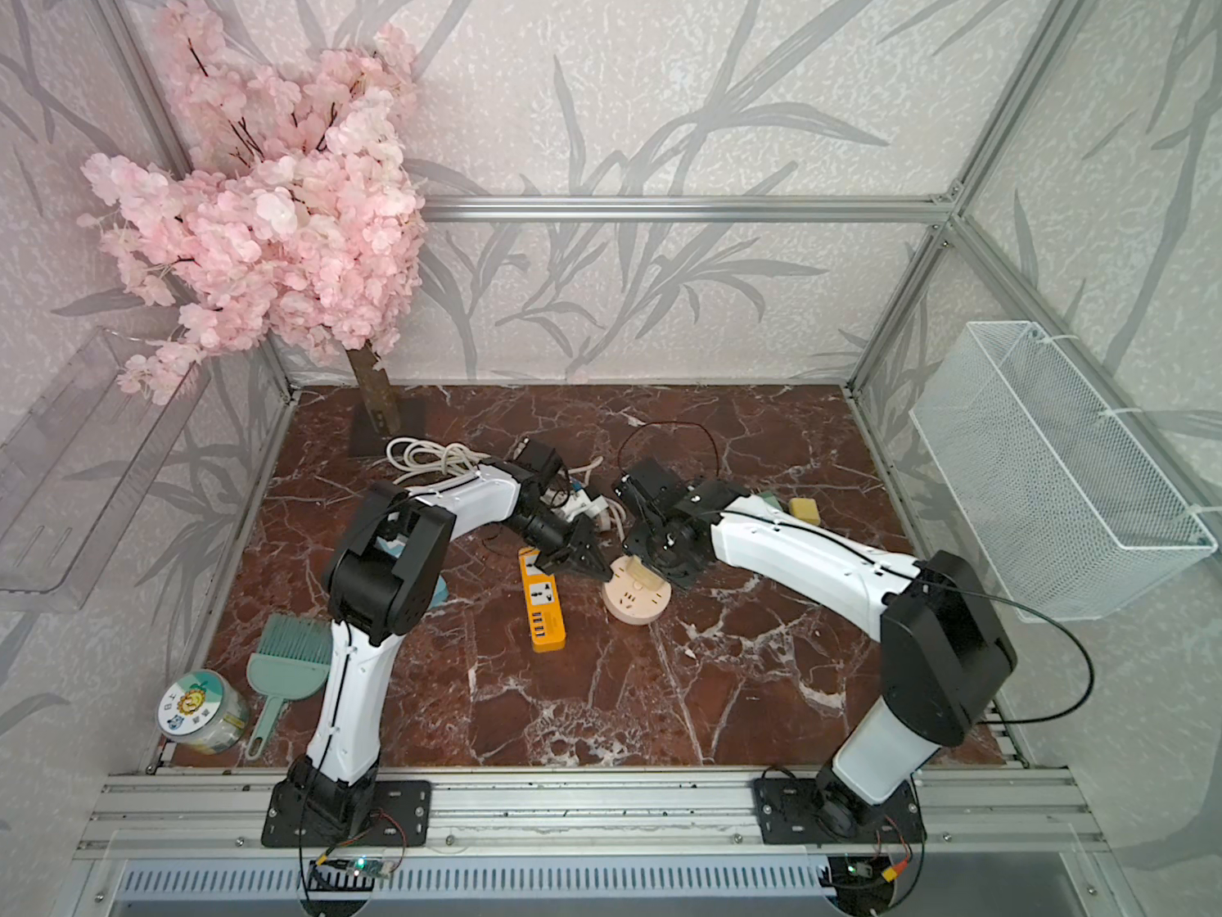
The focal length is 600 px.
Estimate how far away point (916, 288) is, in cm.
105.9
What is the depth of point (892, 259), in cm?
105.9
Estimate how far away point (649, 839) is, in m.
0.740
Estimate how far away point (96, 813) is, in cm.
76.1
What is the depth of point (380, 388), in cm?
104.9
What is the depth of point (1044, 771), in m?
0.821
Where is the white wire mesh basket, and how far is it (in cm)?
(1070, 508), 63.1 cm
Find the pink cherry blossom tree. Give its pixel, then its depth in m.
(293, 220), 0.592 m
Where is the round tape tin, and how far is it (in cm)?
(205, 711), 75.3 cm
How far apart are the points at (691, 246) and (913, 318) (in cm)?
44.0
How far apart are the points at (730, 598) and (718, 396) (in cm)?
43.3
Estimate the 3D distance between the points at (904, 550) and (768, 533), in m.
0.583
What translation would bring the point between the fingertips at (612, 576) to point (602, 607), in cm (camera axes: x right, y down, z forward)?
-1.1, 5.5, 3.3
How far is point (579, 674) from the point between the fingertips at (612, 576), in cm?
14.5
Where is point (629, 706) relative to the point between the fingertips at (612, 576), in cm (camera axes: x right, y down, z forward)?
1.7, 16.8, -5.4
